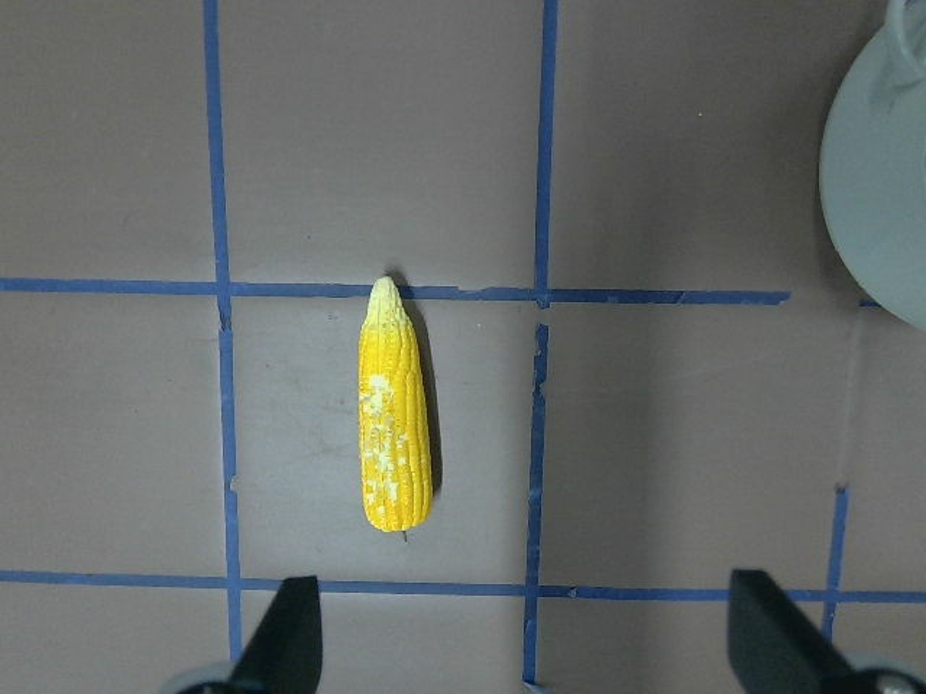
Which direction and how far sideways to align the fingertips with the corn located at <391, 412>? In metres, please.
0.068 m left

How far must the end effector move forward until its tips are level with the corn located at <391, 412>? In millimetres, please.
roughly 311 mm

